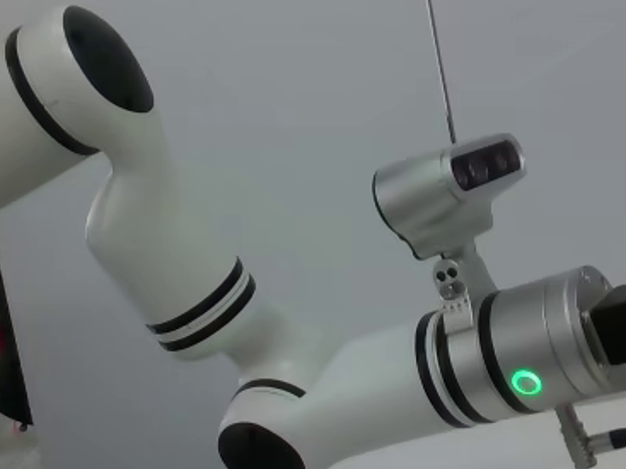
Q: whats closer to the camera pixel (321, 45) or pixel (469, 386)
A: Pixel (469, 386).
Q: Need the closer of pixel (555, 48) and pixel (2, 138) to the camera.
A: Pixel (2, 138).
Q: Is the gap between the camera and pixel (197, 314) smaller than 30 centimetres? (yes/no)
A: No.
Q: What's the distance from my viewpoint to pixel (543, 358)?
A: 50.7 centimetres.
